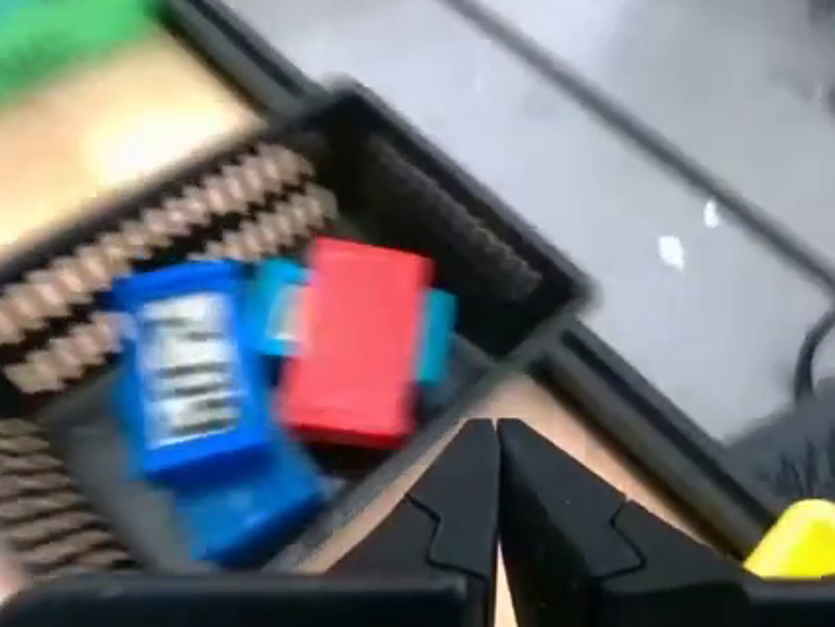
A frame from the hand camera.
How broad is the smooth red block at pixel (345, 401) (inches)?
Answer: ~1.3 in
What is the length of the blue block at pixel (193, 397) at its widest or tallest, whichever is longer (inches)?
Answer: ~2.5 in
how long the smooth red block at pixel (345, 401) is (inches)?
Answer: ~2.5 in
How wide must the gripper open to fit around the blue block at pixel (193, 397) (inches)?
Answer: ~1.4 in
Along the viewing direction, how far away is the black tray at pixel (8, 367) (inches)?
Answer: ~7.1 in
